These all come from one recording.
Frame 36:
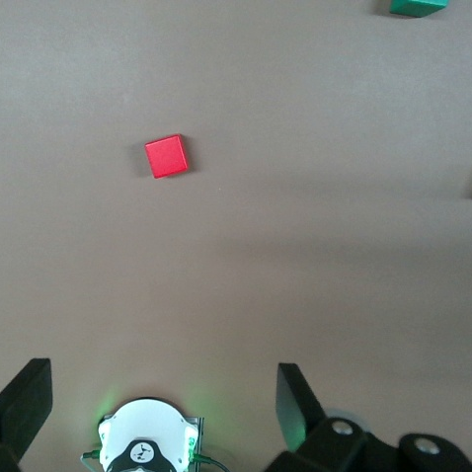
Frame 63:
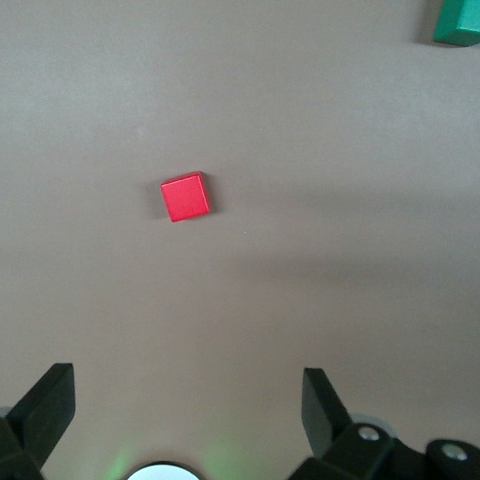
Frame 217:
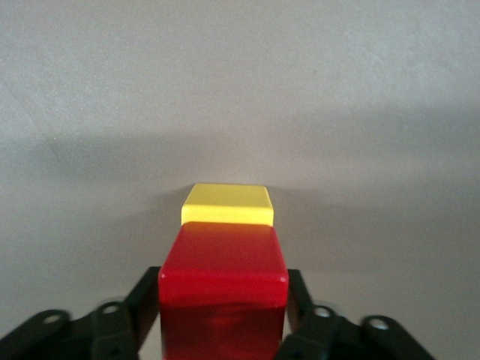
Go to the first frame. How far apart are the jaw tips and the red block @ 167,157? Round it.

41 cm

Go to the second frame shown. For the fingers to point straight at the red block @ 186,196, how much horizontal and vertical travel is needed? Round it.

Left by 2 cm; up by 9 cm

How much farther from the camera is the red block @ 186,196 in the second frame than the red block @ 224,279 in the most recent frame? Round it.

35 cm

